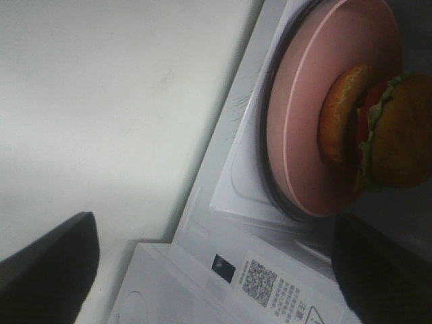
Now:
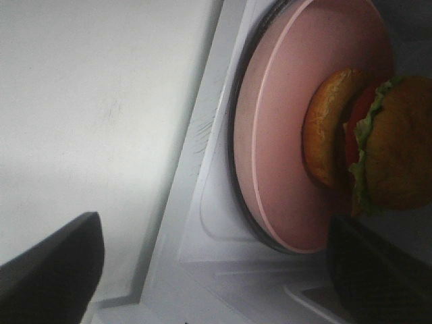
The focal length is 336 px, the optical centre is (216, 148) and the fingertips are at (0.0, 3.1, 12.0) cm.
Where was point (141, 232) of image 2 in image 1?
[175, 187]
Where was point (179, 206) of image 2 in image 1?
[215, 164]
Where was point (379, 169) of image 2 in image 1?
[384, 148]
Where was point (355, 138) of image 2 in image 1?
[366, 120]
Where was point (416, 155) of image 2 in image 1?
[416, 138]
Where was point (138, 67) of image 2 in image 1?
[191, 44]
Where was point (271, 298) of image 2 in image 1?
[285, 247]
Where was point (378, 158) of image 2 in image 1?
[384, 139]
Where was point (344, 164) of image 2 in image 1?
[354, 143]
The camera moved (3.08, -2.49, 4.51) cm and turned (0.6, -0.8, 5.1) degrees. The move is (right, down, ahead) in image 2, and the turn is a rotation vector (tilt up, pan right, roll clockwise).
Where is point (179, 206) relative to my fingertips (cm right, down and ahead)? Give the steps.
Same point in image 1: (215, 164)
Lens distortion: small
Corrected for the turn = (215, 164) rotated by (-0.6, 0.8, -5.1) degrees = (221, 167)
Shift in x = 221 - 179 = 42 px
Pixels from centre = 221 - 216 = 5 px
Depth = (focal length * move right - pixels from centre * move ahead) / shift = (336 * 3.08 - 5 * 4.51) / 42 = (1034.88 - 22.55) / 42 = 1012.33 / 42 = 24.1 cm
Right of the camera = (x - centre x) * depth / focal length = (179 - 216) * 24.1 / 336 = -2.7 cm
Down from the camera = (y - centre y) * depth / focal length = (206 - 148) * 24.1 / 336 = 4.2 cm
From the fingertips = (right, down, depth) - fingertips = (-2.7, 4.2, 24.1) - (0.0, 3.1, 12.0) = (-2.7, 1.1, 12.1) cm
Between the fingers? no
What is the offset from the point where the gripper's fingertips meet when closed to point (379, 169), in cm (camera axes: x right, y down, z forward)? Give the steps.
Same point in image 1: (384, 148)
Lens distortion: small
Corrected for the turn = (384, 148) rotated by (-0.6, 0.8, -5.1) degrees = (389, 136)
Shift in y = 136 - 169 = -33 px
Pixels from centre = 136 - 148 = -12 px
Depth = (focal length * move down - pixels from centre * move ahead) / shift = (336 * (-2.49) - (-12) * 4.51) / (-33) = (-836.64 - (-54.12)) / (-33) = -782.52 / (-33) = 23.7 cm
Right of the camera = (x - centre x) * depth / focal length = (379 - 216) * 23.7 / 336 = 11.5 cm
Down from the camera = (y - centre y) * depth / focal length = (169 - 148) * 23.7 / 336 = 1.5 cm
From the fingertips = (right, down, depth) - fingertips = (11.5, 1.5, 23.7) - (0.0, 3.1, 12.0) = (11.5, -1.6, 11.7) cm
Between the fingers? no
